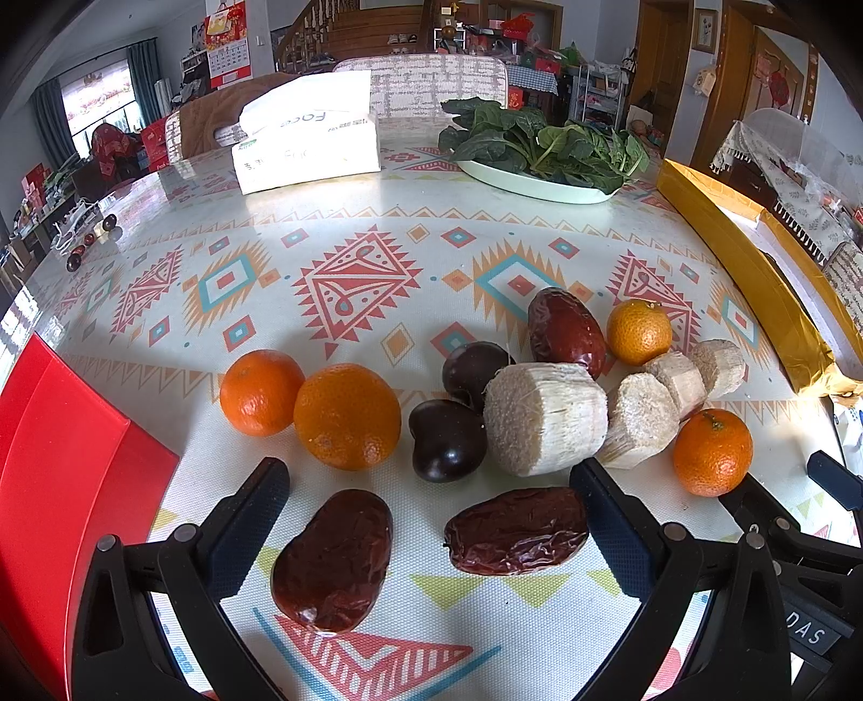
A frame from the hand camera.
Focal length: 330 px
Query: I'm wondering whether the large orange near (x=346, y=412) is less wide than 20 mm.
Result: No
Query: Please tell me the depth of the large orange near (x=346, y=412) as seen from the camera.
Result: 93 mm
